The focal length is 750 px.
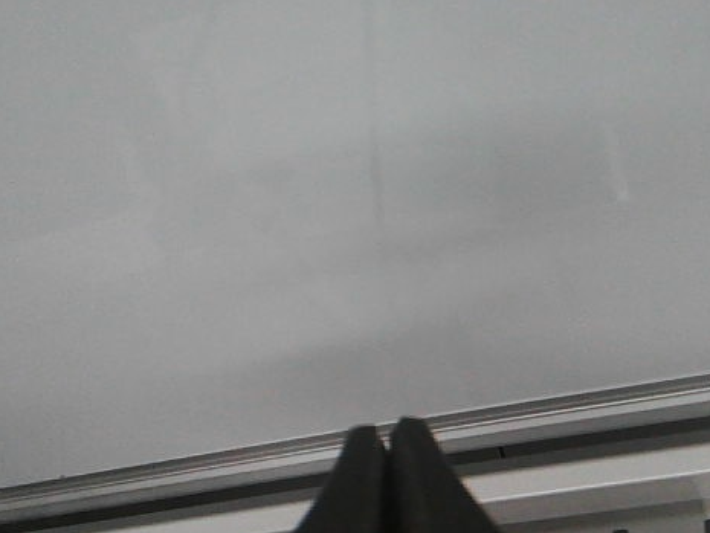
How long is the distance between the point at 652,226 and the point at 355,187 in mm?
103

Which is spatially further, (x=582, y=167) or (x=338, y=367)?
(x=338, y=367)

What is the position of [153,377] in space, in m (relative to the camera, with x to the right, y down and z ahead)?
(-0.081, 0.045, 0.307)

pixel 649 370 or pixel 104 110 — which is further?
pixel 649 370

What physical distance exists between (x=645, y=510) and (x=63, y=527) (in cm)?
28.0

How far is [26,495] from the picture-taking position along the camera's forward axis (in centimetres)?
33.6

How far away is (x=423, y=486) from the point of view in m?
0.091

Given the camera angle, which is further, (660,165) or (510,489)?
(510,489)

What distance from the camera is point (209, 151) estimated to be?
24.2 centimetres

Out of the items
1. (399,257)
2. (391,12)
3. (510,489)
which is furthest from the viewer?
(510,489)

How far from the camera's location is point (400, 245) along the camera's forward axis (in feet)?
0.862

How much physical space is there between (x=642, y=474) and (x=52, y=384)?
0.811ft

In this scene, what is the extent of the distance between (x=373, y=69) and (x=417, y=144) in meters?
0.029

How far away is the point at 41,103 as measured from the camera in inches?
9.23

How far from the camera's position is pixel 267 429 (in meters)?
0.324

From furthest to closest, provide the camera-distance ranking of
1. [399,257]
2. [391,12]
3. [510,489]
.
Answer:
[510,489]
[399,257]
[391,12]

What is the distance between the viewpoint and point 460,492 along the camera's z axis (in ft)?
0.293

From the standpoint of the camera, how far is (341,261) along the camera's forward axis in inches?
10.57

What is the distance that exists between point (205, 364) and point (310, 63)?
0.135m

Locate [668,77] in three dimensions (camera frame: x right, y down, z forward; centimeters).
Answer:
(9.3, -5.6, 21.9)

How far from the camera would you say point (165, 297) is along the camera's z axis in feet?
0.916

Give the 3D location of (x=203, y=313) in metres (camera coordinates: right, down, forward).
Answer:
(-0.057, 0.018, 0.284)

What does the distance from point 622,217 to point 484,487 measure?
0.471 feet
